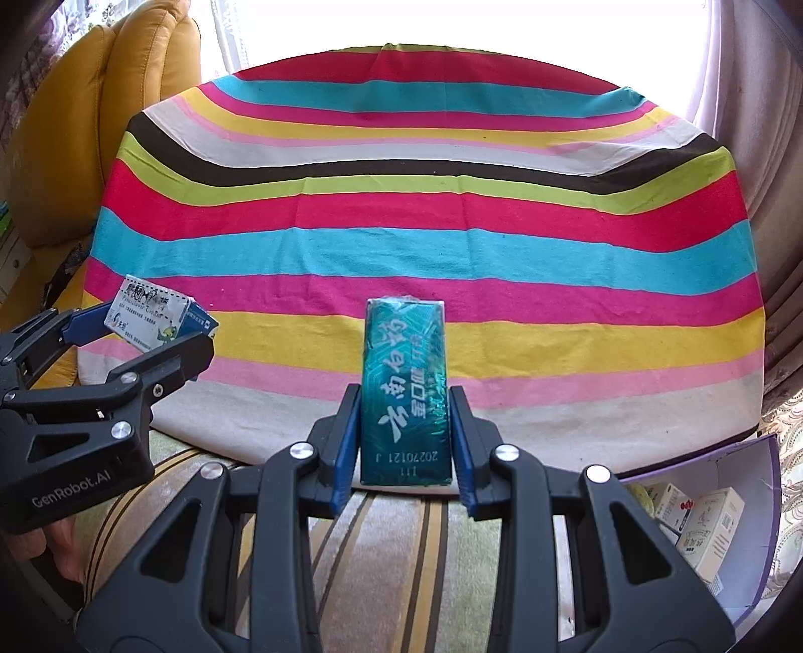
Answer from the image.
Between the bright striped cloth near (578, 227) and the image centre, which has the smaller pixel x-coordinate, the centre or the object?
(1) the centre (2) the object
1
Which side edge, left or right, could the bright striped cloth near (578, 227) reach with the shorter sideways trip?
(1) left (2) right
2
